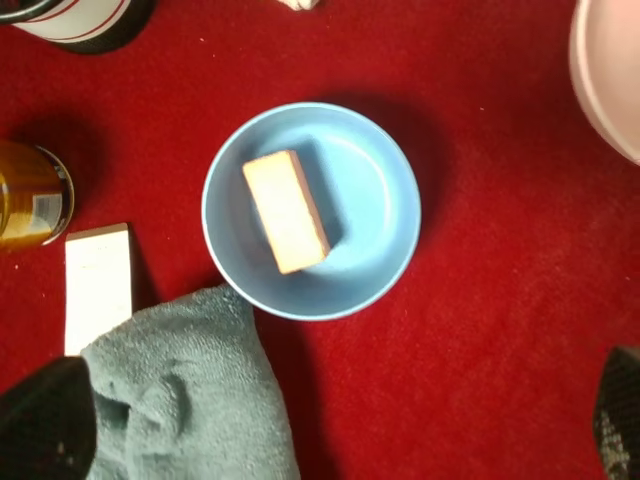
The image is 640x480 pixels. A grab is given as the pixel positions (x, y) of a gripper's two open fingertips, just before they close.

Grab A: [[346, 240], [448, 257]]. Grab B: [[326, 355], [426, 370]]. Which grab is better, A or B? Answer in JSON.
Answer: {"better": "A", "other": "misses"}

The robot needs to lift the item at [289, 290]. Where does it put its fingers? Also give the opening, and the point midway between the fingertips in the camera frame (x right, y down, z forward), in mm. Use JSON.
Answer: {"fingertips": [[225, 125], [264, 162]], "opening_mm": 30, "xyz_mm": [-42, -53, 346]}

